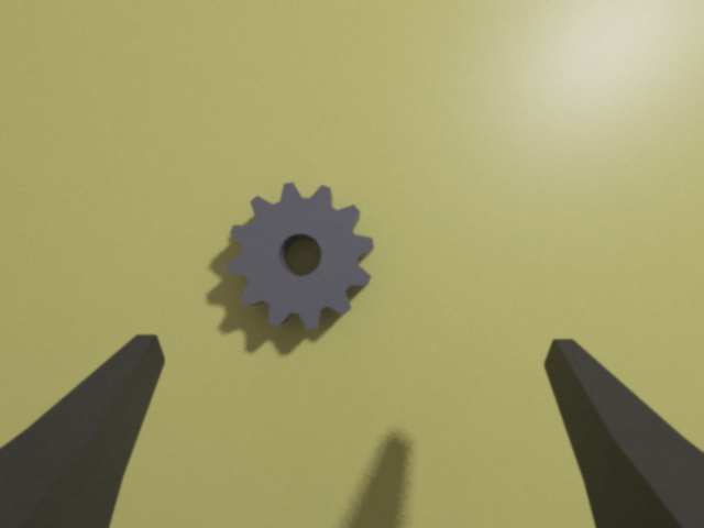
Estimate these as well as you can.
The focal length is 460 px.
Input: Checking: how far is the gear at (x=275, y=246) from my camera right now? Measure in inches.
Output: 6.1
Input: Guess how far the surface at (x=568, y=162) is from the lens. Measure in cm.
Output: 17.3
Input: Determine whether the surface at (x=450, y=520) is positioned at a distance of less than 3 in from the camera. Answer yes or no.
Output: No
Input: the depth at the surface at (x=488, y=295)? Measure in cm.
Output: 17.0
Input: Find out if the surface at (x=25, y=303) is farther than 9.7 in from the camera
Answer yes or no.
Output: No
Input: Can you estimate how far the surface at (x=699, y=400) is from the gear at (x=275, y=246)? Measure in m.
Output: 0.164
